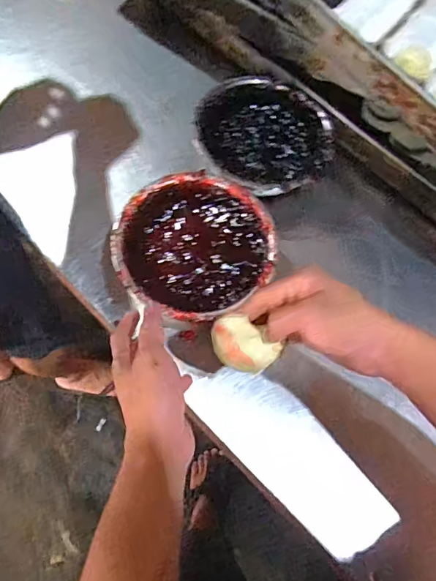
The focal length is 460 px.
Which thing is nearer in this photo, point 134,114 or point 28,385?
point 134,114

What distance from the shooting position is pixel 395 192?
2.102ft

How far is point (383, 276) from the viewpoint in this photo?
60.6cm

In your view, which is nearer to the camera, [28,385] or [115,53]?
[115,53]

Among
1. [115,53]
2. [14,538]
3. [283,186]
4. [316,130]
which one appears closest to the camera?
[283,186]

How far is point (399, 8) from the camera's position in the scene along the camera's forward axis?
0.575m

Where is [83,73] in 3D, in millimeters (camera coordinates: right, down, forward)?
(-203, -326, 695)

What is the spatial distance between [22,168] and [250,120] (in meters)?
0.324

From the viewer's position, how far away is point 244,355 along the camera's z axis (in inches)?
15.82

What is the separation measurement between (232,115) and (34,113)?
282 mm

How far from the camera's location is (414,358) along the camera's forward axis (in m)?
0.336

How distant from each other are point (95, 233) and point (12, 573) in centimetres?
107.7

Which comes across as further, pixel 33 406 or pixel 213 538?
pixel 33 406

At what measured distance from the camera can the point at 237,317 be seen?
39.6 cm

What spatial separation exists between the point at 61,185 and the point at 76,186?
22 millimetres

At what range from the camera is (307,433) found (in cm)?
51.8

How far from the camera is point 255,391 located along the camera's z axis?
1.739ft

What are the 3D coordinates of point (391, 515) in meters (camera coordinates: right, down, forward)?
(0.183, 0.238, 0.490)

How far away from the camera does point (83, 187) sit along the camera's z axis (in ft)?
2.059

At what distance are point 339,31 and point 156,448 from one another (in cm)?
46.6

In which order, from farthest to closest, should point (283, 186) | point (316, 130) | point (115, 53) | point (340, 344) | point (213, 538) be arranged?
point (115, 53) > point (316, 130) > point (283, 186) > point (213, 538) > point (340, 344)

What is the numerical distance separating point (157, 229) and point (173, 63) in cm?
31.9

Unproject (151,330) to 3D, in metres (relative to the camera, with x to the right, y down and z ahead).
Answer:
(-0.055, 0.033, 0.381)
